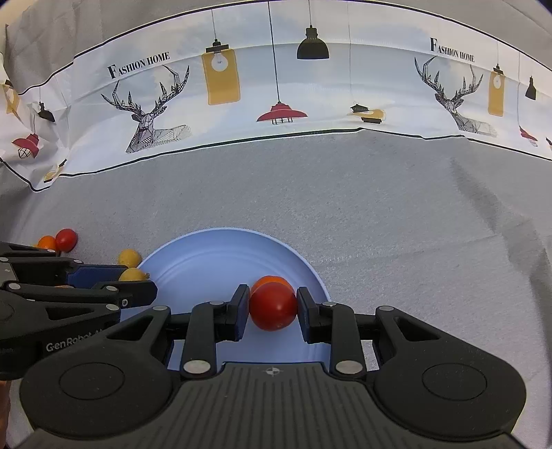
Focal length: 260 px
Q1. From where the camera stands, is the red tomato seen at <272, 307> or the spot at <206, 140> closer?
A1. The red tomato seen at <272, 307>

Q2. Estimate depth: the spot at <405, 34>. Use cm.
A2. 32.1cm

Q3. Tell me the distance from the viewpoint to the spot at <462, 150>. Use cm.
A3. 32.0cm

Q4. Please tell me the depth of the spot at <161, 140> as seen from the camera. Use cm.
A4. 38.3cm

